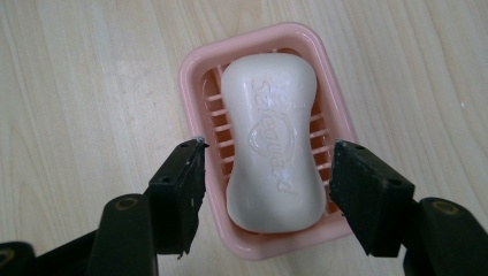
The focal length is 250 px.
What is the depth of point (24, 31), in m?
0.182
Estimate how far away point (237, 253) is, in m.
0.131
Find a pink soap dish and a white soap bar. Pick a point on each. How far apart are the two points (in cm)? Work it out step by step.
Pink soap dish: pixel (196, 74), depth ≈ 14.1 cm
White soap bar: pixel (275, 143), depth ≈ 12.0 cm
Offset in the image plane ≈ 5.7 cm
Depth offset = 14.1 - 12.0 = 2.1 cm
Straight-line distance = √(offset in the image plane² + depth offset²) = √(5.7² + 2.1²) = 6.1 cm
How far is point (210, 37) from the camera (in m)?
0.175
